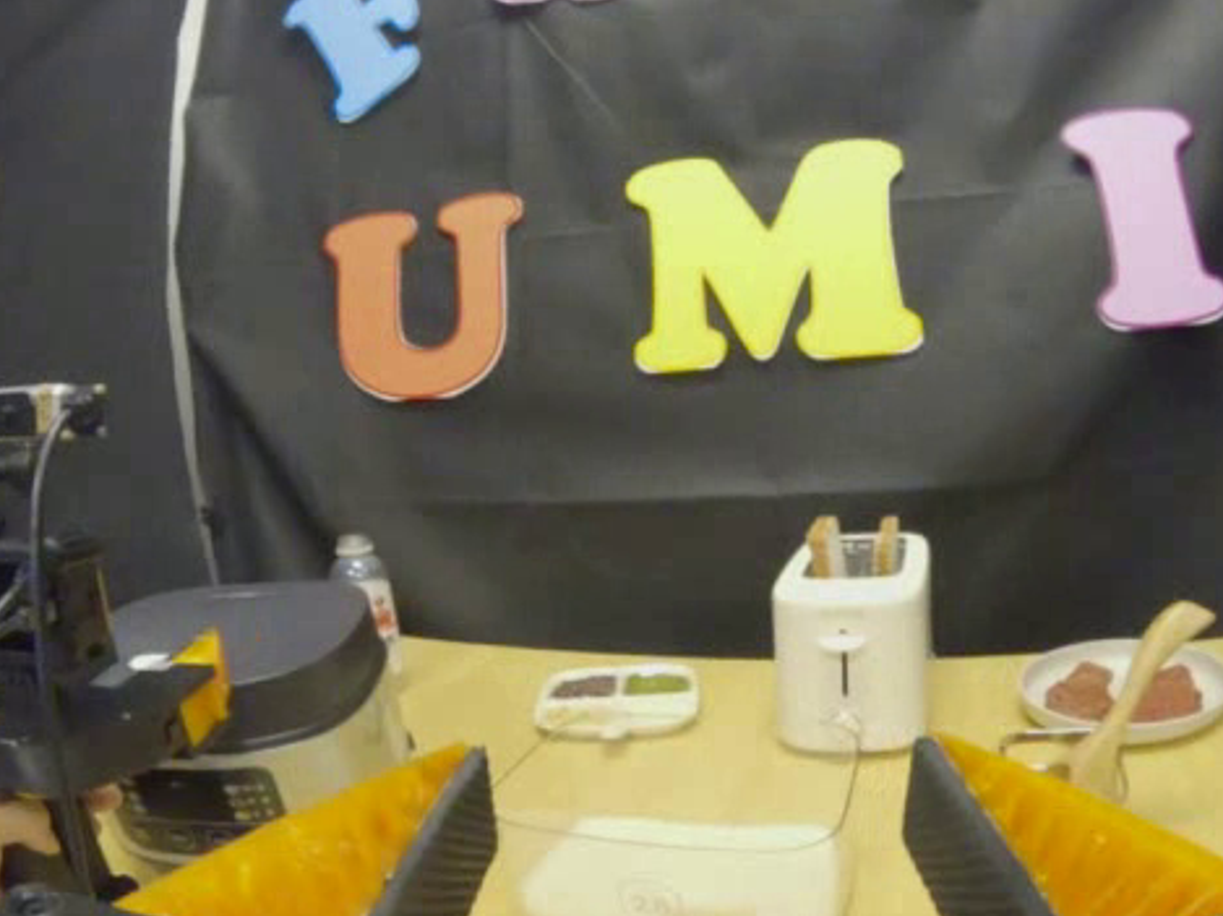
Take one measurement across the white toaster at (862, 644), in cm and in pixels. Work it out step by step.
Actual span ~ 12.4 cm
Edges: (775, 644), (929, 644)
Span in the image = 929 - 775 = 154 px
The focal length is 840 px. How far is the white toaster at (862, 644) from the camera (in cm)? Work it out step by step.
Distance from the camera = focal length * actual span / span in the image = 840 * 12.4 / 154 = 67.6 cm
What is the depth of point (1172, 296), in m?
0.87
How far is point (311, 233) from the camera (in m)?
1.16
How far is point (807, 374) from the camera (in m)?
1.00
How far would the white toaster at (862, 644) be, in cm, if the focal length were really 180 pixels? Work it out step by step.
Distance from the camera = focal length * actual span / span in the image = 180 * 12.4 / 154 = 14.5 cm
